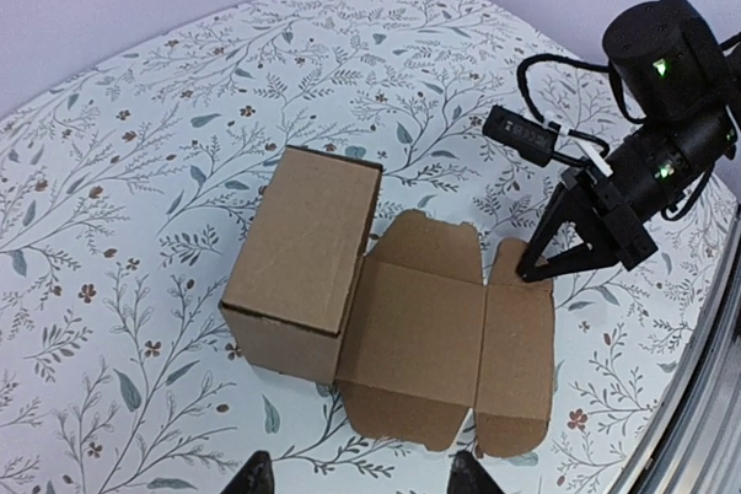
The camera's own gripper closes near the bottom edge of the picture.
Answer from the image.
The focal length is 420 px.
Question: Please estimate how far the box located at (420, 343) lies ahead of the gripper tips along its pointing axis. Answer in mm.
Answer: Something like 180 millimetres.

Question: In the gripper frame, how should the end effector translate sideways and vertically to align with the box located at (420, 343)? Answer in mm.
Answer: You'd move 42 millimetres to the right and 93 millimetres down.

